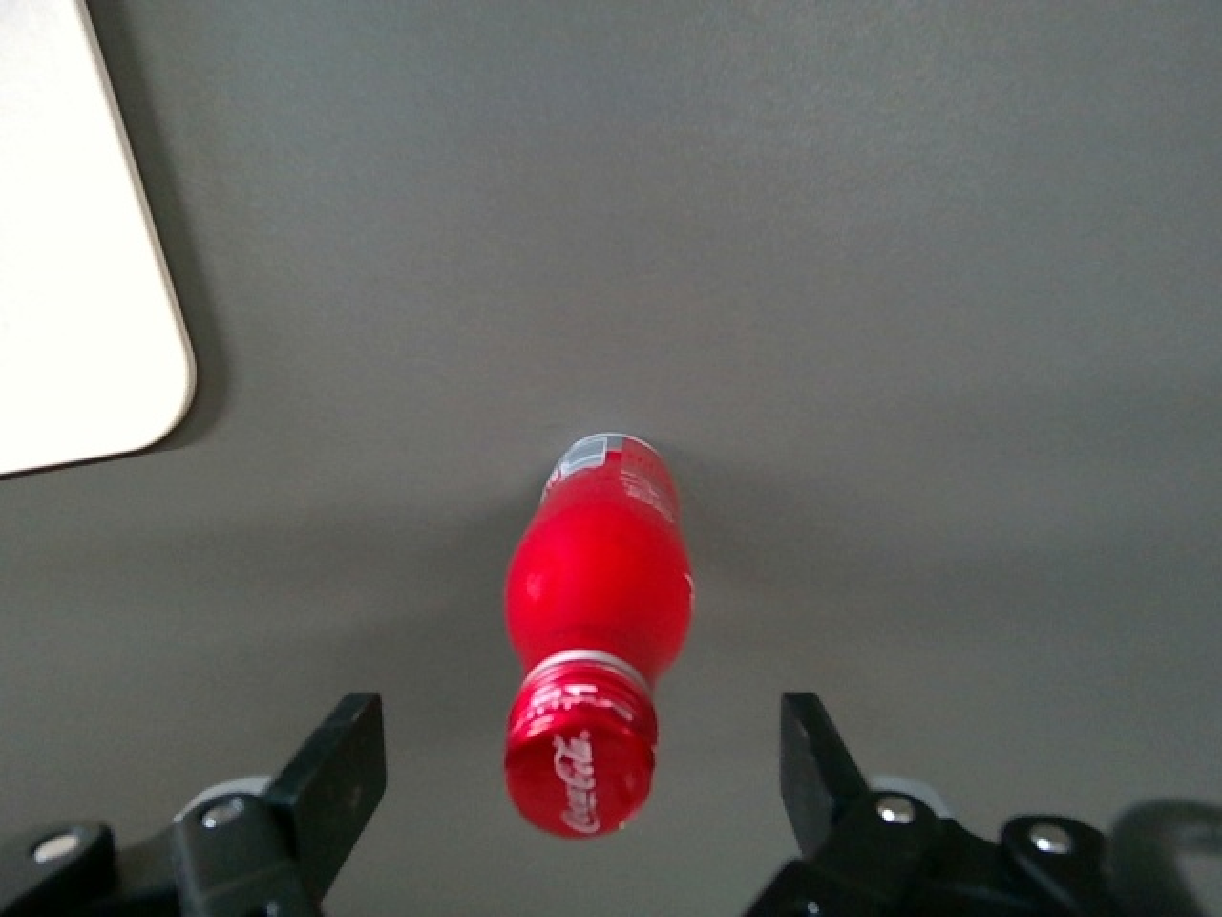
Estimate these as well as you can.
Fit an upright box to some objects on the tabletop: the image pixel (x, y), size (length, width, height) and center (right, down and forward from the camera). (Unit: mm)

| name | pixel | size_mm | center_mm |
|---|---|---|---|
| red coca-cola bottle | [600, 585] | [45, 37, 184] | [-2, 23, 211] |

